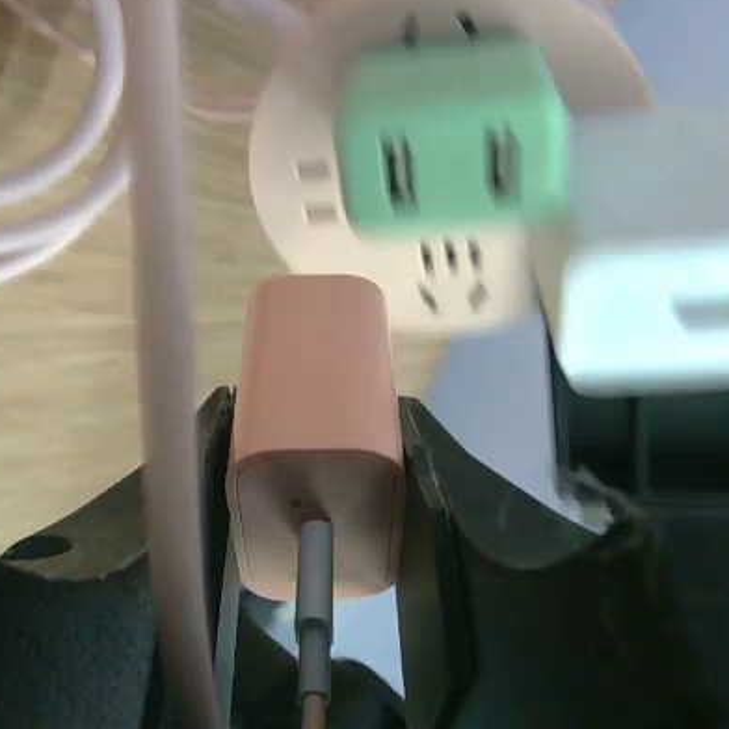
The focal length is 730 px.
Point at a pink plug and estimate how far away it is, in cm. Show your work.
Pixel: (317, 473)
Endpoints: (233, 437), (400, 437)
Size in the image = 400 - 233 = 167 px
True size: about 2.5 cm
Depth = focal length * true size / size in the image = 730 * 2.5 / 167 = 10.9 cm
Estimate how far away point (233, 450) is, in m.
0.105
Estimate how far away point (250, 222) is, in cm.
32.5
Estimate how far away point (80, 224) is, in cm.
22.1
